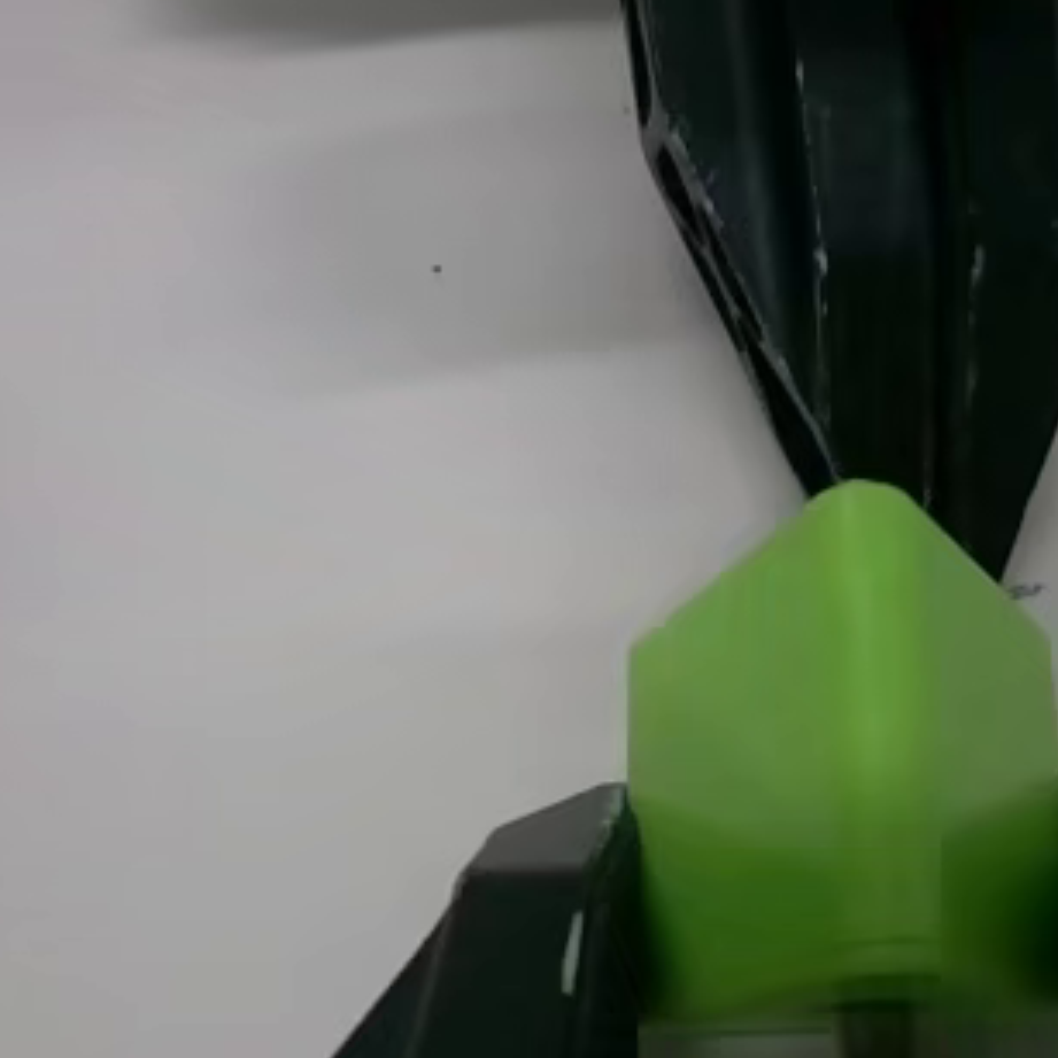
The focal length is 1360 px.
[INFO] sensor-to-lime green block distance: 7.7 cm
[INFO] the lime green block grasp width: 2.9 cm
